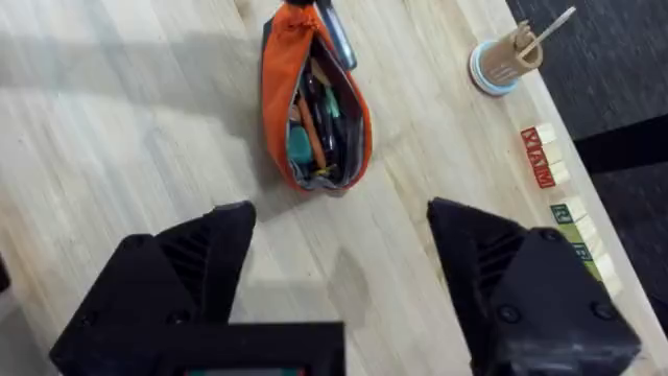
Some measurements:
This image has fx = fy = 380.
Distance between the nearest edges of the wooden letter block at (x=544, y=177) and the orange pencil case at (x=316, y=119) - 297 millimetres
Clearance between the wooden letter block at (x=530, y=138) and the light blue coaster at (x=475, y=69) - 60 millimetres
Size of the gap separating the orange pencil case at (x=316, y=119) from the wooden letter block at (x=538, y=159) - 289 millimetres
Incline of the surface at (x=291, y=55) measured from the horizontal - 55 deg
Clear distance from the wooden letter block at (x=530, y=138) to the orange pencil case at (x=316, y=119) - 284 millimetres
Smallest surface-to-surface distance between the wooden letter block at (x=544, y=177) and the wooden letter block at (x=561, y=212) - 26 millimetres
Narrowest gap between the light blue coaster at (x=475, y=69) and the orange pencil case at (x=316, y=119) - 218 millimetres
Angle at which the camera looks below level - 72 deg
